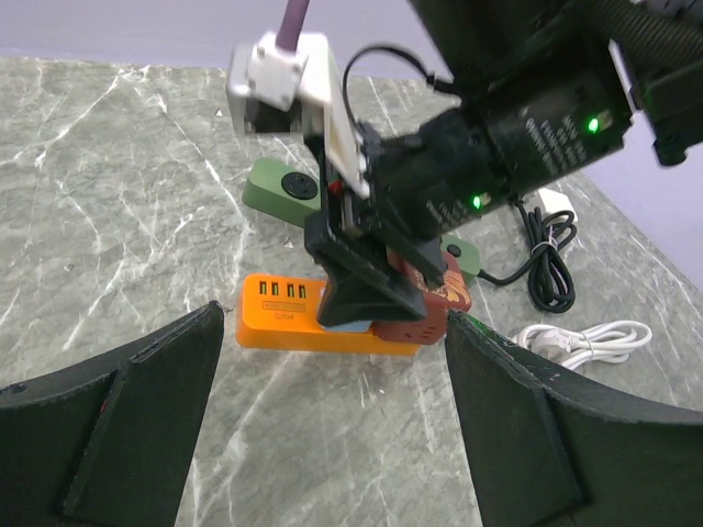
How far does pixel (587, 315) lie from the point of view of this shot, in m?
0.51

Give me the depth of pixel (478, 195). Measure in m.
0.21

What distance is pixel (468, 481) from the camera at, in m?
0.33

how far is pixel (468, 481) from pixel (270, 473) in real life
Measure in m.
0.15

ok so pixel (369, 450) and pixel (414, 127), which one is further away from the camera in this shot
pixel (414, 127)

